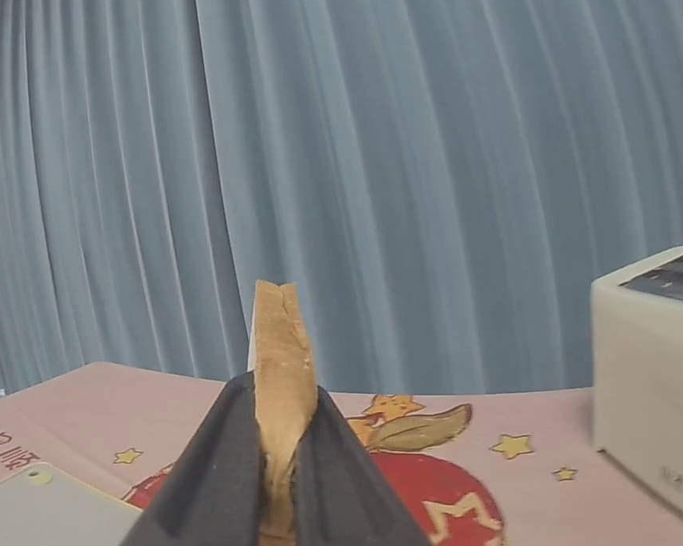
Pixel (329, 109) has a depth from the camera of 1.00 m.
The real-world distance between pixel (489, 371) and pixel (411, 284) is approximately 0.28 m.
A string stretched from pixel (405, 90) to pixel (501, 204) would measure 0.34 m.
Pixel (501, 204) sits 0.89 m from the camera.
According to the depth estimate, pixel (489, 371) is 1.00 m from the camera.
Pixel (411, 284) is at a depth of 1.03 m.
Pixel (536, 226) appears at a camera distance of 0.87 m.
